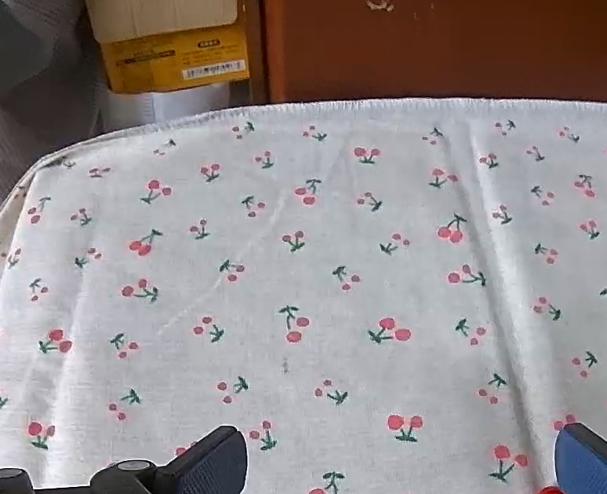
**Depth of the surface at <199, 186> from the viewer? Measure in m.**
I'd estimate 0.312m.

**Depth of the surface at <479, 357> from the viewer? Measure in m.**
I'd estimate 0.240m.

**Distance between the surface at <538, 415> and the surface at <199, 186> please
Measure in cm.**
Roughly 20.5cm.

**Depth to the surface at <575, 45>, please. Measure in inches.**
Estimated at 12.2in.

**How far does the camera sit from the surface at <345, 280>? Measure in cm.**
It's 27.0cm away.

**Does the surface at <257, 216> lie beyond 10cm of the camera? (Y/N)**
Y

